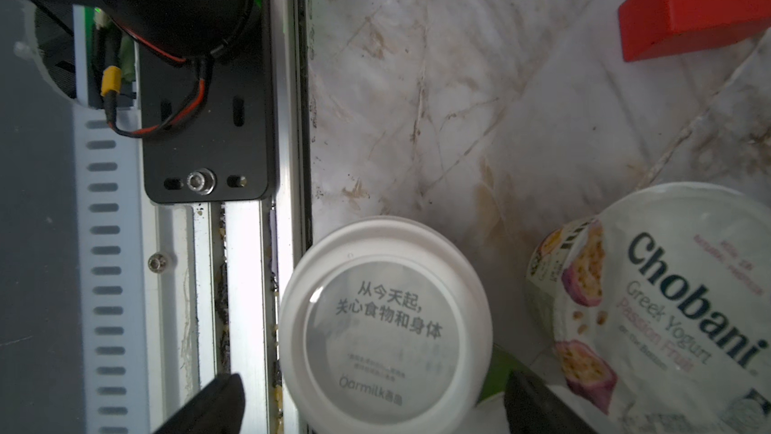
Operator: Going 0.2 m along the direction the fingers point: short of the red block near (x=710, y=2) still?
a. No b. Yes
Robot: a
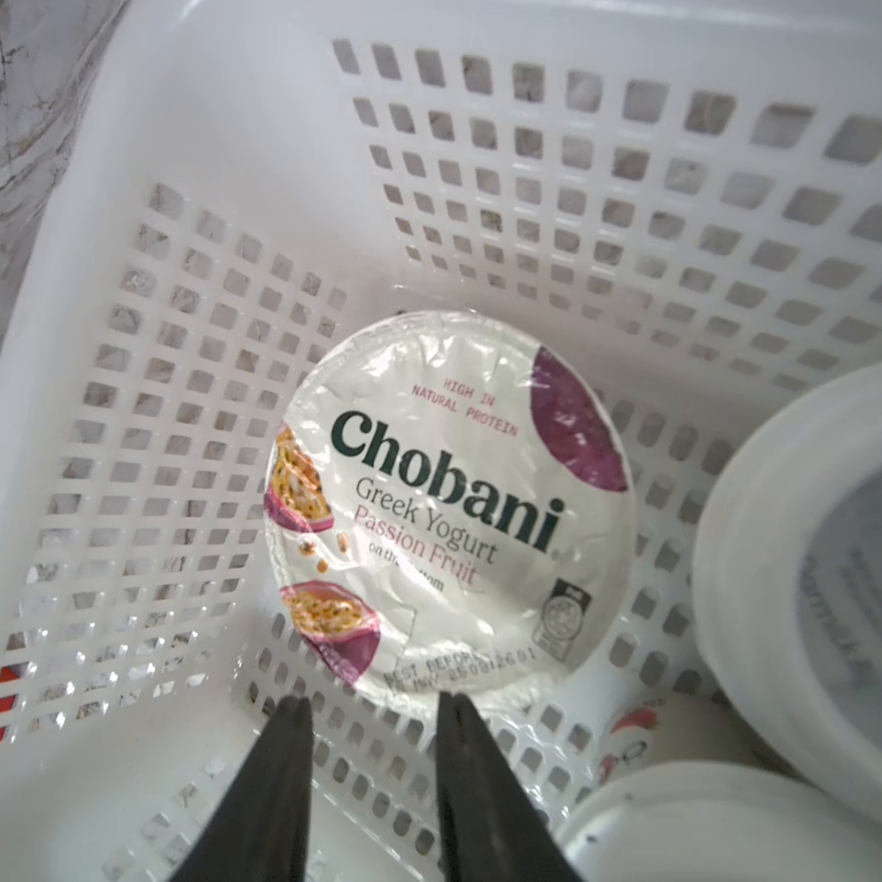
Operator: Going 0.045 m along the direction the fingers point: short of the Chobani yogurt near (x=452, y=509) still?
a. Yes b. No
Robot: b
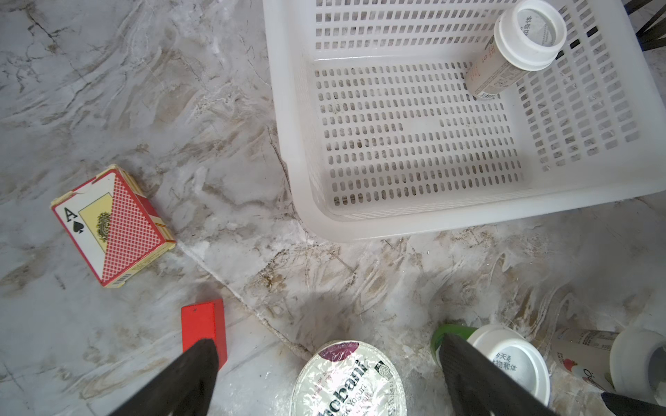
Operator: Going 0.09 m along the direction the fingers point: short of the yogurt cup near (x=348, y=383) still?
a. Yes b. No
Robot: b
